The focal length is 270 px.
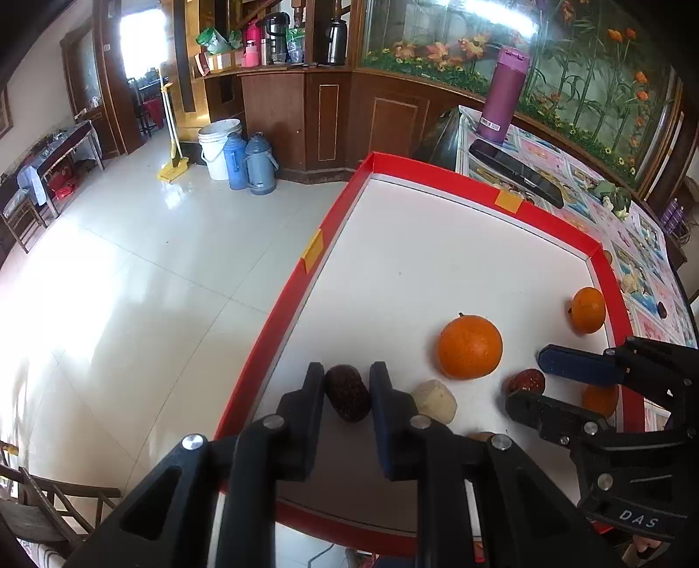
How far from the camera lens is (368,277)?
0.164 meters

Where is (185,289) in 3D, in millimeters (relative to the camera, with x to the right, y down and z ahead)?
(-714, -50, 1048)

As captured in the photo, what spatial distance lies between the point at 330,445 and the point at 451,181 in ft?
0.739

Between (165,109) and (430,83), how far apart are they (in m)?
1.794

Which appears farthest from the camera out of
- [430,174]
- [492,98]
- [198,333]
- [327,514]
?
[198,333]

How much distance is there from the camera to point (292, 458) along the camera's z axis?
0.068 meters

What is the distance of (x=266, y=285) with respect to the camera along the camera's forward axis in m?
1.087

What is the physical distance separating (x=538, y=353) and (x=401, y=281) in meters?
0.105

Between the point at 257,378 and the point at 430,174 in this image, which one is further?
the point at 430,174

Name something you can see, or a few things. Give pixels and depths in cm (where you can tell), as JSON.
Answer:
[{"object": "pale chunk", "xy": [435, 401], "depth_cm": 10.0}, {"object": "purple flask", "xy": [503, 94]}, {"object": "dark red date", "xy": [347, 393], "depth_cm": 10.7}, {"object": "black phone", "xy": [515, 171], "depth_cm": 30.2}]

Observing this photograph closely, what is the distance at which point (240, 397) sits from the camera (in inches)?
4.01

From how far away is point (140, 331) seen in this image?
91.5 cm

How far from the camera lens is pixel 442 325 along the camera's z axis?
0.484ft

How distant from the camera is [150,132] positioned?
2254mm

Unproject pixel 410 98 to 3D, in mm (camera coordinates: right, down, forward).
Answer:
(321, -997, 1015)

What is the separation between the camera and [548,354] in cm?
12.4

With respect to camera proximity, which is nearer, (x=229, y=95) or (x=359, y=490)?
(x=359, y=490)

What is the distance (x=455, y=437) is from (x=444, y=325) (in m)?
0.084
